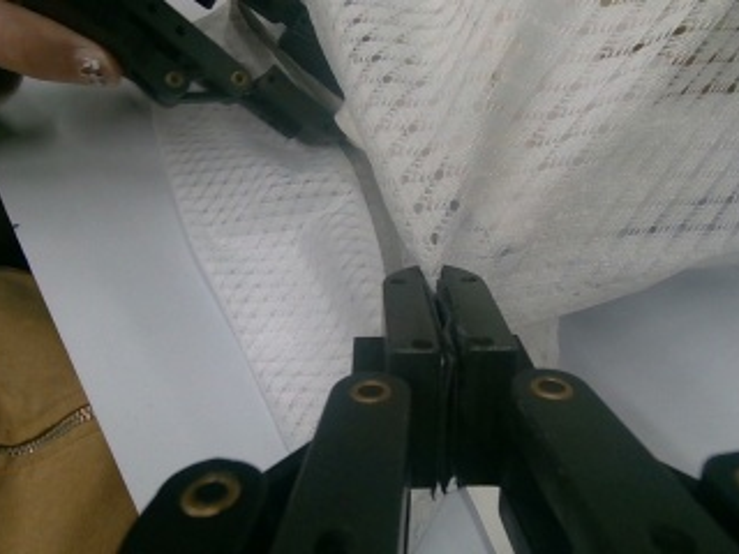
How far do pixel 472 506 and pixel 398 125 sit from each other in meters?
0.114

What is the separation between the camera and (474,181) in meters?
0.132

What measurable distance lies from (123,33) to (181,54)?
18mm

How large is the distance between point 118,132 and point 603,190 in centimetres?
23.3

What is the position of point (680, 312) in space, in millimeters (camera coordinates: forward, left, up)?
(166, -105, -12)

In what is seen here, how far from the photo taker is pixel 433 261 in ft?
0.380

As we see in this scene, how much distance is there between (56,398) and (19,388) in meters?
0.021

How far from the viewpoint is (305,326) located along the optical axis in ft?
0.624

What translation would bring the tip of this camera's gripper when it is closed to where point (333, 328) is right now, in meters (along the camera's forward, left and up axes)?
(0.075, 0.025, -0.013)

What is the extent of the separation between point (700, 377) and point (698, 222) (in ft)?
0.161

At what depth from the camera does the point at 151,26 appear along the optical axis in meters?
0.169

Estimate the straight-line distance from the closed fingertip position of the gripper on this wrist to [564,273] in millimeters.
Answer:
57

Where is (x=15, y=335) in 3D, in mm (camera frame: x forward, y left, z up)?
(248, 173, -29)

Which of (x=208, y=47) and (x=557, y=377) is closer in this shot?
(x=557, y=377)

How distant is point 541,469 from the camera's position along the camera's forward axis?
0.195ft

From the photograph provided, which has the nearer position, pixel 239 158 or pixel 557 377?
pixel 557 377

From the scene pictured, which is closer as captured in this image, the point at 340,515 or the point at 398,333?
the point at 340,515

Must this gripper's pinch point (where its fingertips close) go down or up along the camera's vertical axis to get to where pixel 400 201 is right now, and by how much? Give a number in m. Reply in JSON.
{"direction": "up", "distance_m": 0.025}

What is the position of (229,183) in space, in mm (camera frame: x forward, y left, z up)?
(228, 63, 42)

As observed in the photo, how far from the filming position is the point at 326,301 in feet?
0.633

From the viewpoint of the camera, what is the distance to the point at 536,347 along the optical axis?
0.547ft

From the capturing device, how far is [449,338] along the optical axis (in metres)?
0.088

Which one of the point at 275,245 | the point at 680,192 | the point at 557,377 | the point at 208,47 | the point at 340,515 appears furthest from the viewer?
the point at 275,245

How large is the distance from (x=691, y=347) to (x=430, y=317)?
11.8 centimetres

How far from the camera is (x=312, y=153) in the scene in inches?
8.81

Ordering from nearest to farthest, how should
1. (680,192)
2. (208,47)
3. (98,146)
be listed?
(680,192) → (208,47) → (98,146)

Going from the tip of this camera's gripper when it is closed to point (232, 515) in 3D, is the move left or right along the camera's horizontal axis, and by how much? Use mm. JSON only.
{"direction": "left", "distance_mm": 27}
